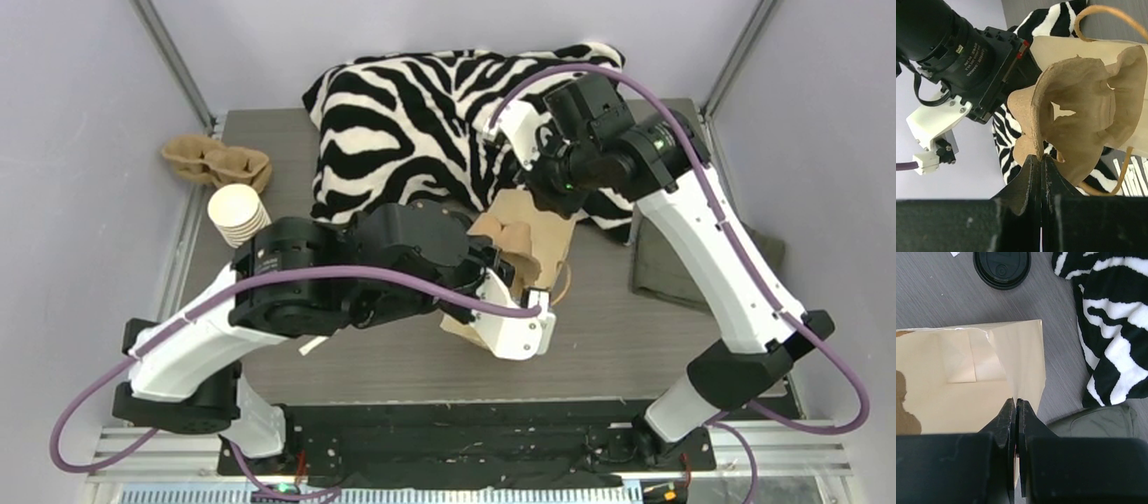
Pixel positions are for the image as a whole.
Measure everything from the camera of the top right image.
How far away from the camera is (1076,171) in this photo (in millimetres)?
180

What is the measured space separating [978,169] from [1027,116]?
27.39 inches

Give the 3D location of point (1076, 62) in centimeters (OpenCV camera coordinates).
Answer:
(3.6, -4.2, 14.9)

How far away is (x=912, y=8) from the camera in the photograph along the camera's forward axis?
0.168 meters

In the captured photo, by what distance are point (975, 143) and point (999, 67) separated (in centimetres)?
60.2

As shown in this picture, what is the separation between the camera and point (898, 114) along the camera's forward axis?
70.0 centimetres

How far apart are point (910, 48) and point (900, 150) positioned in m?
0.588

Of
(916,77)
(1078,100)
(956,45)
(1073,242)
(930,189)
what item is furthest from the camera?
(930,189)

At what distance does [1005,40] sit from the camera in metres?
0.250

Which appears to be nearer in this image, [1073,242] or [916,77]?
[1073,242]

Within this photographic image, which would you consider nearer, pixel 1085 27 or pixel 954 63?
pixel 954 63

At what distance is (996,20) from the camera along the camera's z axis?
0.904 meters

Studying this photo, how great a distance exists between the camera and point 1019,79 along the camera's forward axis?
27.5 cm

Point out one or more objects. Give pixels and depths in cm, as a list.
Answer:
- brown moulded pulp cup carrier (1080, 115): 18.8 cm

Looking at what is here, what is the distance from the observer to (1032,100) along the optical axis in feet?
0.446

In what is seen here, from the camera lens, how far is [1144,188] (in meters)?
0.535

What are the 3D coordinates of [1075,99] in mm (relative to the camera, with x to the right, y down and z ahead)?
(43, -21, 181)

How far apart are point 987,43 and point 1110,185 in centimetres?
51.3
